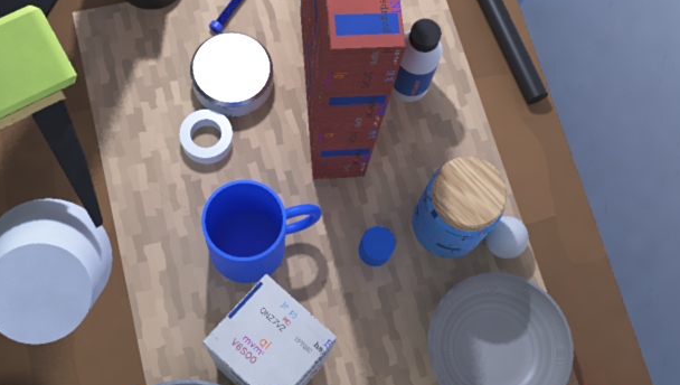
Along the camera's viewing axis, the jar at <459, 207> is 76.9 cm out.
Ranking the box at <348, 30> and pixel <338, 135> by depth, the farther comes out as pixel <338, 135>.
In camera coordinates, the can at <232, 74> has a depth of 87.7 cm.
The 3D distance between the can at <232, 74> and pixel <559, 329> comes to 41.5 cm.
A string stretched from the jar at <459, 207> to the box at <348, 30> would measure 22.9 cm.
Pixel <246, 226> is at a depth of 86.2 cm.
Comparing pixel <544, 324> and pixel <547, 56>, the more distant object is pixel <547, 56>.
